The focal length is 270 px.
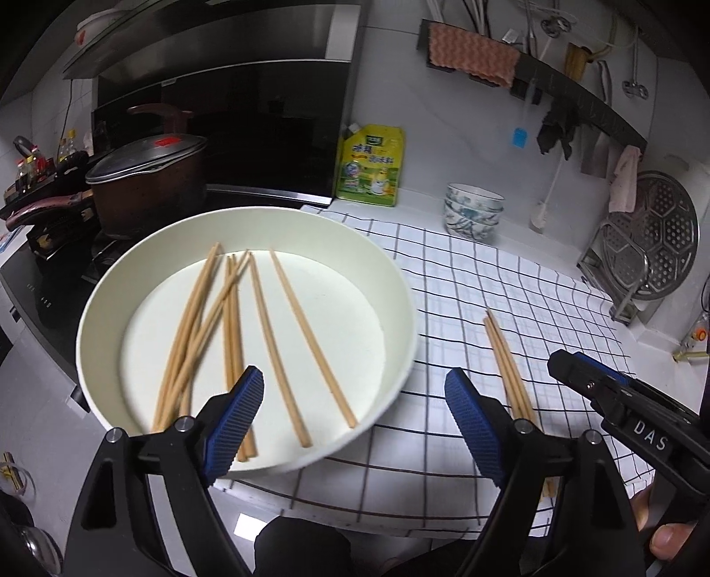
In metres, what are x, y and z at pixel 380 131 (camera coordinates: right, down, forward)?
(0.054, -0.349, 0.492)

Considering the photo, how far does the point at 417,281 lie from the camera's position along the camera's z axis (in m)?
0.370

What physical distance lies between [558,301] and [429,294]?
0.284m

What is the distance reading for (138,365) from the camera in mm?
179

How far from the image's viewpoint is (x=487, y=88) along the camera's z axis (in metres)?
0.382

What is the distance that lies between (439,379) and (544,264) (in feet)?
1.537

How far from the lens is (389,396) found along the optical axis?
0.482 feet

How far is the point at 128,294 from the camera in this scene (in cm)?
20.8

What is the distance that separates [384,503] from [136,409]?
0.204m

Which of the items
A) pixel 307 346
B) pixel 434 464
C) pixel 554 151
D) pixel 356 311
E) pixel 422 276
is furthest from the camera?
pixel 554 151

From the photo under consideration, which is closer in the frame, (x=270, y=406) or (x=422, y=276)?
(x=270, y=406)

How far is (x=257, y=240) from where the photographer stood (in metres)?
0.317

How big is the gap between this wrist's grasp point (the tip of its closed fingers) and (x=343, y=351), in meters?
0.106

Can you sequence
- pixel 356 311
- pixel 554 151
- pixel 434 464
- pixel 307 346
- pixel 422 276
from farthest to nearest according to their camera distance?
pixel 554 151, pixel 422 276, pixel 356 311, pixel 307 346, pixel 434 464

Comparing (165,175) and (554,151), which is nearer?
(165,175)

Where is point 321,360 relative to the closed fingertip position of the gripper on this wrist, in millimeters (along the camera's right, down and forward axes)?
(-27, 17, 88)

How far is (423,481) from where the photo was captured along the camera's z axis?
17.1cm

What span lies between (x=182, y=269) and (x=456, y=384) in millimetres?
312

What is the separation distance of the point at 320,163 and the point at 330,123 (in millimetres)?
85

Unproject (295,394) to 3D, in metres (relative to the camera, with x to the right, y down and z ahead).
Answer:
(-0.046, 0.075, 0.197)

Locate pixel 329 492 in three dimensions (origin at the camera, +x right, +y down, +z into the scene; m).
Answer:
(-0.018, 0.138, 0.157)

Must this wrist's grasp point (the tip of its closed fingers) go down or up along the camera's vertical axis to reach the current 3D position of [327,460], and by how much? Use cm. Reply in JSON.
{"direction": "down", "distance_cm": 8.7}

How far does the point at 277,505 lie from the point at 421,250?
1.299ft

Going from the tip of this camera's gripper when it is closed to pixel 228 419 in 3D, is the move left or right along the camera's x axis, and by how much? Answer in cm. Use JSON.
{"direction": "left", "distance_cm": 4.2}

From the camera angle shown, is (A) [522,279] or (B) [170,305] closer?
(B) [170,305]

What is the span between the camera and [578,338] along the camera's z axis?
33.1cm

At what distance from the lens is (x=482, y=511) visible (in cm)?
15.0
